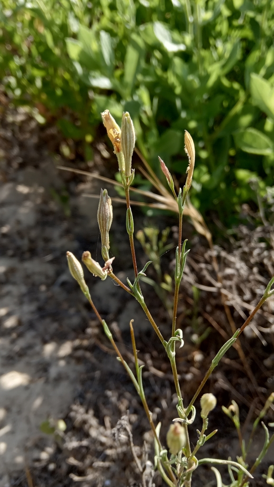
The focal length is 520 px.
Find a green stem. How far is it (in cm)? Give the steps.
Pixel: (177, 283)
Endpoints: (174, 345), (183, 208)
Span in the image = sqrt((183 - 174)**2 + (345 - 208)**2) = 137 px
Physical span ~ 4.3 cm
Distance from the camera = focal length * physical span / span in the image = 520 * 4.3 / 137 = 16.3 cm
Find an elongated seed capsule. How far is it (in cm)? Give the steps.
Pixel: (105, 221)
Endpoints: (104, 189), (105, 261)
Span in the image = sqrt((105 - 104)**2 + (261 - 189)**2) = 72 px
Physical span ~ 2.1 cm
Distance from the camera = focal length * physical span / span in the image = 520 * 2.1 / 72 = 15.2 cm
